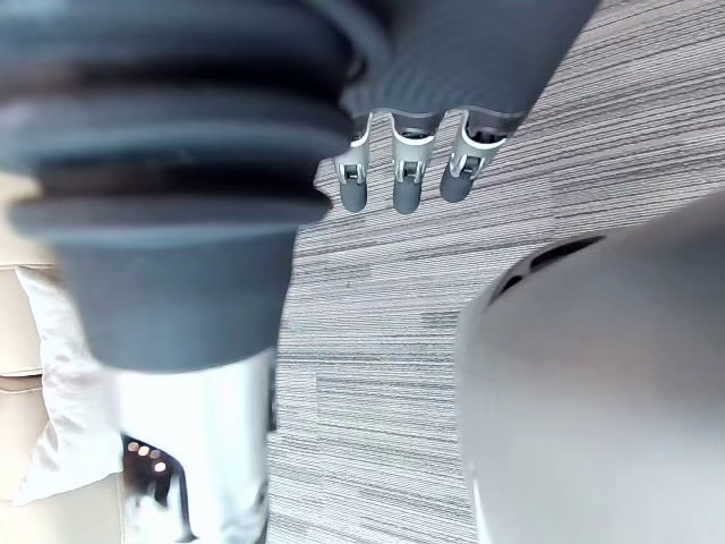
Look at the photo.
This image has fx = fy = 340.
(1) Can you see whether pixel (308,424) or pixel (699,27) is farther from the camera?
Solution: pixel (308,424)
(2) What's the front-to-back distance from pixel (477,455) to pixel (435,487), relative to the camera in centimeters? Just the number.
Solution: 42.3
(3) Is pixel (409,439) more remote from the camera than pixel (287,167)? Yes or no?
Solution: yes
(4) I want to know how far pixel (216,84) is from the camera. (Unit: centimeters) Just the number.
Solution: 4.9
